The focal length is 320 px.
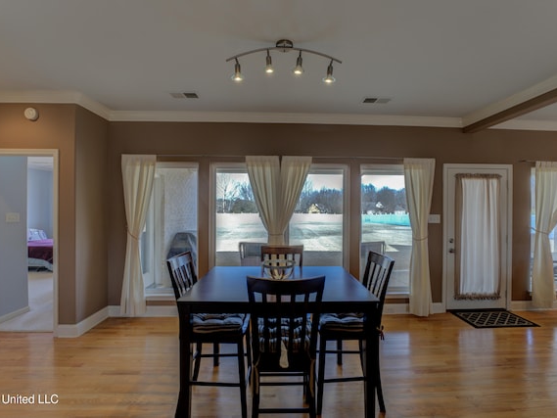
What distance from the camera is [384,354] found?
10.1 feet

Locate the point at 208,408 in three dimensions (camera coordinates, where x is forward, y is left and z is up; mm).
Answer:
(2325, 501, -1446)

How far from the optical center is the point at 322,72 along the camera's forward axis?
9.53 feet

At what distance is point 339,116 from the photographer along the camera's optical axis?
13.6ft

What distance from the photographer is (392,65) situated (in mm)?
2730

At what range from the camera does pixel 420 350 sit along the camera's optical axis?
3146 mm

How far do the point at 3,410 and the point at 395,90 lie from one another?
4253 millimetres

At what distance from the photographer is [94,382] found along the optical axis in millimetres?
2639

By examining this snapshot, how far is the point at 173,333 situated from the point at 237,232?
1427 mm

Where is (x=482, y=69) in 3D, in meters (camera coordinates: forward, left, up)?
(2.75, -1.79, 1.23)

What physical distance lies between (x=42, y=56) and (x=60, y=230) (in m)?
1.77

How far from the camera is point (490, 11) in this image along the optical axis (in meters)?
1.97

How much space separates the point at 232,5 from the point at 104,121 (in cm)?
285

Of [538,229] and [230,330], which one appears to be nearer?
[230,330]

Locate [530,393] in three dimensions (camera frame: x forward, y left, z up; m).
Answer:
(2.44, -1.97, -1.44)

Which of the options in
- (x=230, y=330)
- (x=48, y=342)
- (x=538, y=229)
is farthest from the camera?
(x=538, y=229)

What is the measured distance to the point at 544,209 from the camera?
4.21 meters

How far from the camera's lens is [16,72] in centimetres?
301

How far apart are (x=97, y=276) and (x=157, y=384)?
1.93m

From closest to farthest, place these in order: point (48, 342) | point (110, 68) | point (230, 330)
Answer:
point (230, 330) → point (110, 68) → point (48, 342)

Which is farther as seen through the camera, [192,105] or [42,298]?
[42,298]

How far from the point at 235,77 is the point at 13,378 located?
10.0 feet

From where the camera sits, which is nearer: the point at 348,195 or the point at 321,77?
the point at 321,77
